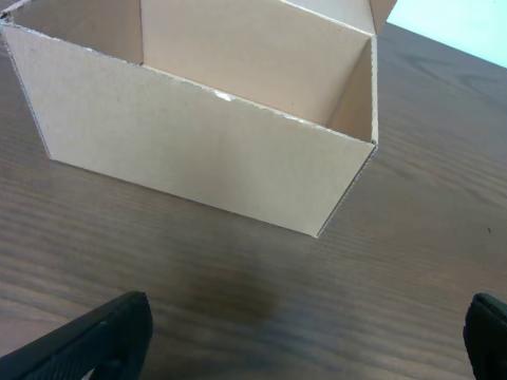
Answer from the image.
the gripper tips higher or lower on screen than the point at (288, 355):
Higher
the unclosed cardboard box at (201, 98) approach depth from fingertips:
10.5 cm
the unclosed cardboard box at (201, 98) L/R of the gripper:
Left
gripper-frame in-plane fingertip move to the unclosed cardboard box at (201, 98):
5.2 cm left; 3.8 cm up
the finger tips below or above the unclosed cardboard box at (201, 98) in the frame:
Below
